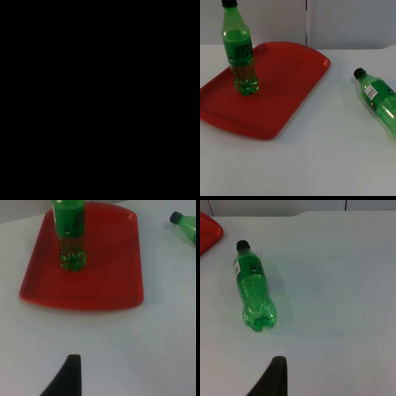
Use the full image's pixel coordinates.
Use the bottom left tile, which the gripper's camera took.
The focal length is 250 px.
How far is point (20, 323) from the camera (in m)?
0.484
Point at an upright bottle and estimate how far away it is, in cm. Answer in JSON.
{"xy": [70, 236], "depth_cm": 49.7}
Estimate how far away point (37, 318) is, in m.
0.490
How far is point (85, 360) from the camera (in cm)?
43.1
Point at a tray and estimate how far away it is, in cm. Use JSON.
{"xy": [118, 261], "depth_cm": 59.2}
